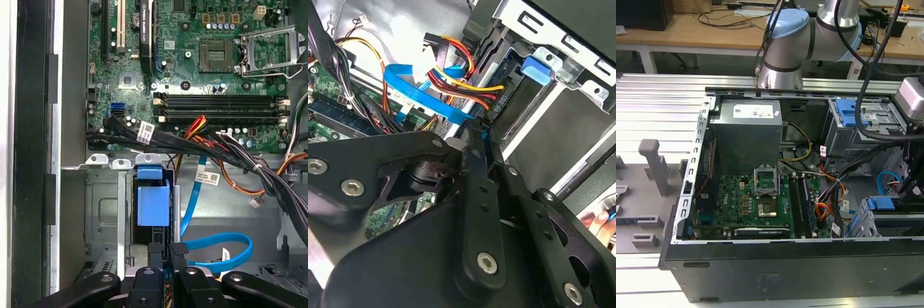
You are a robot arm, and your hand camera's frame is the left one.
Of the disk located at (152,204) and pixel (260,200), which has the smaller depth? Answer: disk located at (152,204)
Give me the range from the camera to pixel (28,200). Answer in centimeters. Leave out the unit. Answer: 15.1
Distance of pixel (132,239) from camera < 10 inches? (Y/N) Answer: Y.
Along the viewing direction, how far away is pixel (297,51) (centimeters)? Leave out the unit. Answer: 29.4
